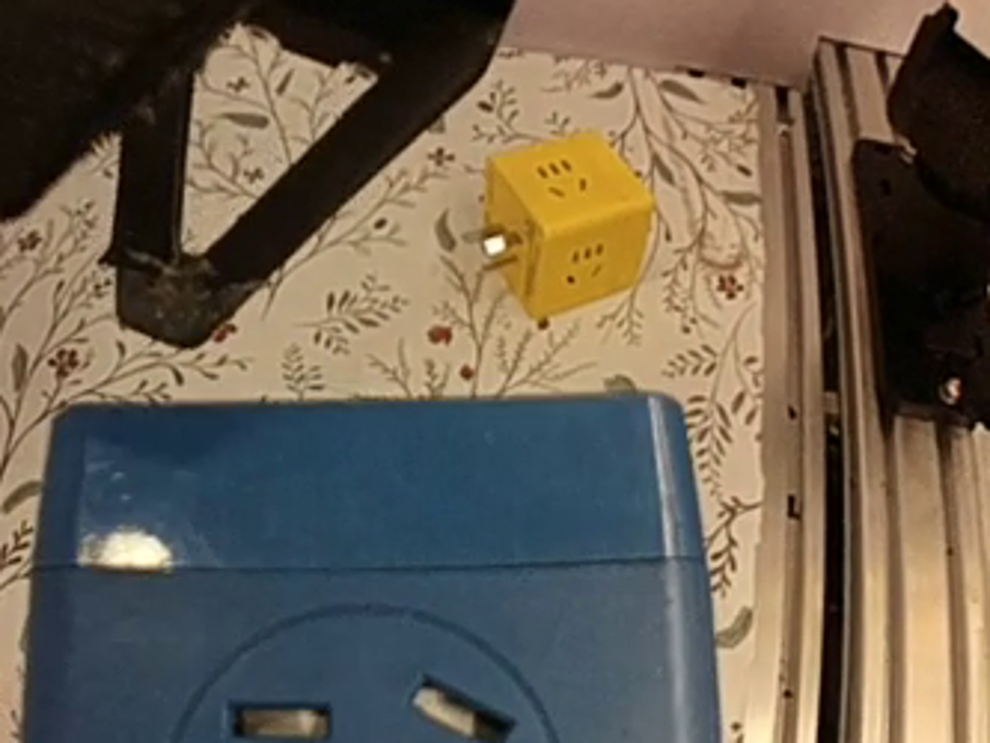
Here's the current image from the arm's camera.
**Quick one: is the plug located at (566, 209) under 16cm wide? (yes/no)**
Yes.

